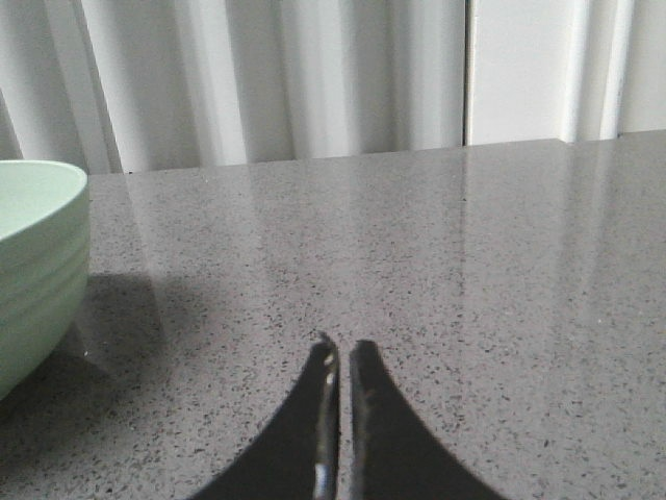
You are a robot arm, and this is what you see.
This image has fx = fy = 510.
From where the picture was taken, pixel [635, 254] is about 35.4 cm away.
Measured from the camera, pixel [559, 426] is 21.7 cm away.
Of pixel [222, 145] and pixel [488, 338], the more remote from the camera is pixel [222, 145].
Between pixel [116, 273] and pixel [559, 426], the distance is 31.5 cm.
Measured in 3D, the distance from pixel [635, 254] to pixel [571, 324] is 11.0 cm.
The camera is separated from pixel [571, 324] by 28.3 cm.
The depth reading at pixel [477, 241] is 39.3 cm.
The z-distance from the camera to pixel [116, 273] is 38.6 cm.
